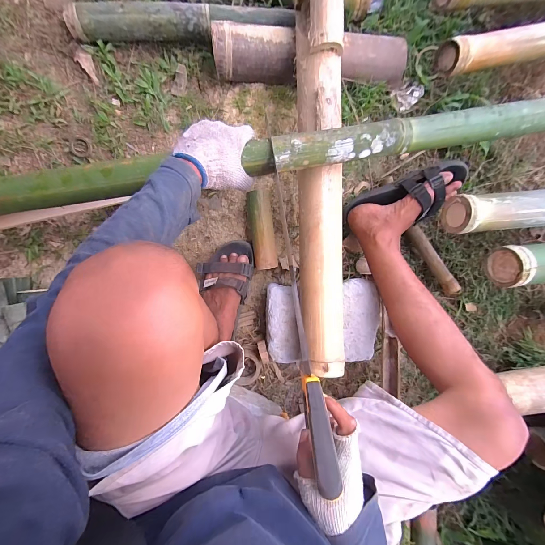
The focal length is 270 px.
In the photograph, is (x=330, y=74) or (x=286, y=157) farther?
(x=330, y=74)

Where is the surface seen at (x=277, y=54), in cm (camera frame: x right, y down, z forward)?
(1.0, -47.1, 57.6)

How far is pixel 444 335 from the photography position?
48.6 cm

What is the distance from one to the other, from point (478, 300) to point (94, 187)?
2.853 feet

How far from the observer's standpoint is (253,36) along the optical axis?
56.3 cm

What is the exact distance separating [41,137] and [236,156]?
0.515m

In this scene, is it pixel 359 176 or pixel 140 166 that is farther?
pixel 359 176

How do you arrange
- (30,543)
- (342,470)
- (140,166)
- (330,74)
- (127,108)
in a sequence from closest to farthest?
1. (30,543)
2. (342,470)
3. (140,166)
4. (330,74)
5. (127,108)

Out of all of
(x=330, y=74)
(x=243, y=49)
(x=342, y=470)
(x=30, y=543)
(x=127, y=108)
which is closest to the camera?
(x=30, y=543)

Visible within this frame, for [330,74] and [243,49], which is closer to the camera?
[330,74]

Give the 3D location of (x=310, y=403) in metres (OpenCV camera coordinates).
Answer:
(0.044, 0.152, 0.309)

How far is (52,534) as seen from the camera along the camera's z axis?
0.145 meters

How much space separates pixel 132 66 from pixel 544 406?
112.7cm

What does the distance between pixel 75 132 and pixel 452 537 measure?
1377 mm

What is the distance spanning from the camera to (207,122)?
41.9 cm

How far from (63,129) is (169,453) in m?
0.726

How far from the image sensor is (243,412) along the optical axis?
453 mm

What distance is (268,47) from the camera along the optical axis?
1.865ft

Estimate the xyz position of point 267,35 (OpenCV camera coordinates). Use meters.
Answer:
(-0.011, -0.505, 0.568)

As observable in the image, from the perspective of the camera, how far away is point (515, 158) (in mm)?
651

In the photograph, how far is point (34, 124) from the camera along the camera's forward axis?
1.961 feet

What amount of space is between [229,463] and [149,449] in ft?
0.637

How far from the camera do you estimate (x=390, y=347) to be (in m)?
0.638
